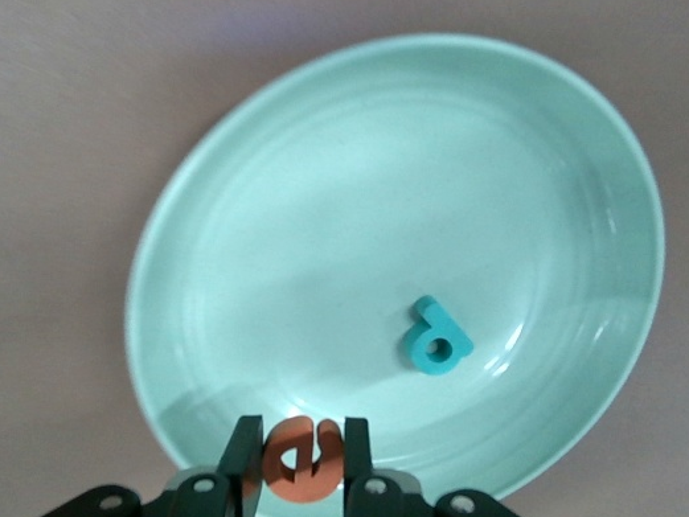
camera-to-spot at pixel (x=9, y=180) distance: 17 cm
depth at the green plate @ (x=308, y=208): 18 cm
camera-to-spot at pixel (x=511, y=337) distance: 22 cm
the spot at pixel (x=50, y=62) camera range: 16 cm
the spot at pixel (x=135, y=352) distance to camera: 17 cm
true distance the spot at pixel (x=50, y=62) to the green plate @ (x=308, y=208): 9 cm
